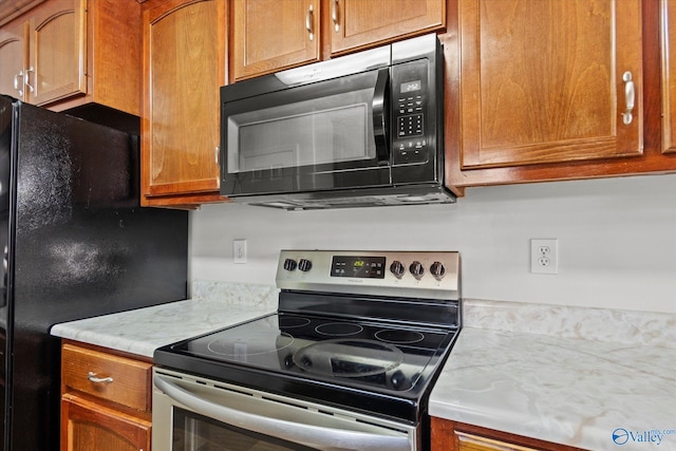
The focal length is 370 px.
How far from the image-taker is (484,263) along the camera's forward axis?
1.26 m

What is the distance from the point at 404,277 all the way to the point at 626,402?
0.70 m

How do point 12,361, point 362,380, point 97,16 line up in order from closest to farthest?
point 362,380 < point 12,361 < point 97,16

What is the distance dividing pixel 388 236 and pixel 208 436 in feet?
2.84

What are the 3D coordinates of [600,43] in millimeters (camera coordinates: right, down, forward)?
(620, -429, 870)

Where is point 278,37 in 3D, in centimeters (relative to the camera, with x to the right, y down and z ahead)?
(-20, -64, 125)

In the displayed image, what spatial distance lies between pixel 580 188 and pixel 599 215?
3.8 inches

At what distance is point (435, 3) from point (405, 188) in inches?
20.7

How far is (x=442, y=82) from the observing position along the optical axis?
104 centimetres

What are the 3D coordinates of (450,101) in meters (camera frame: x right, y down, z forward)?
(0.32, -0.35, 1.04)

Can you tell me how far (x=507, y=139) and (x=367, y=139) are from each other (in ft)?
1.24

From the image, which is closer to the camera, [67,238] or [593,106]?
[593,106]

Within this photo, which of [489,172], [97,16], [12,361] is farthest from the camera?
[97,16]

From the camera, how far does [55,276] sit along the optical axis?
1.33 meters

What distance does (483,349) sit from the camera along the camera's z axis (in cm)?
104

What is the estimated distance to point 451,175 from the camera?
103 cm

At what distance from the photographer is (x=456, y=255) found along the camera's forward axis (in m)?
1.27

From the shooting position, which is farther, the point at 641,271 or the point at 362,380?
the point at 641,271

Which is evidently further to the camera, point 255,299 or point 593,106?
point 255,299

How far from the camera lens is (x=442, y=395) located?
75cm

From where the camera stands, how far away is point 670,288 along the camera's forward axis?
1031 millimetres

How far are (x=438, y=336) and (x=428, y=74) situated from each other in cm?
79

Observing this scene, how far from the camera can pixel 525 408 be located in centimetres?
69
